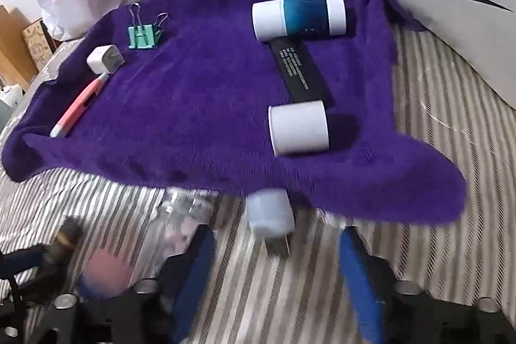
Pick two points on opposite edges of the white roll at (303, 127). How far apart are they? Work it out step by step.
Physical size ≈ 3.2 cm
Edges: (270, 132), (327, 125)
Size in the image = √((327 − 270)² + (132 − 125)²) = 57 px
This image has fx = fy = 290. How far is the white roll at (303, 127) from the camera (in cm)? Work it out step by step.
Distance from the camera = focal length × physical size ÷ size in the image = 290 × 3.2 ÷ 57 = 16.3 cm
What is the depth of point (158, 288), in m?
0.073
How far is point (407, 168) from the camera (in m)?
0.121
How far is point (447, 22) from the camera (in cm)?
17.5
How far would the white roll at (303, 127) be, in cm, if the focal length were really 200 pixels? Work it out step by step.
Distance from the camera = focal length × physical size ÷ size in the image = 200 × 3.2 ÷ 57 = 11.2 cm
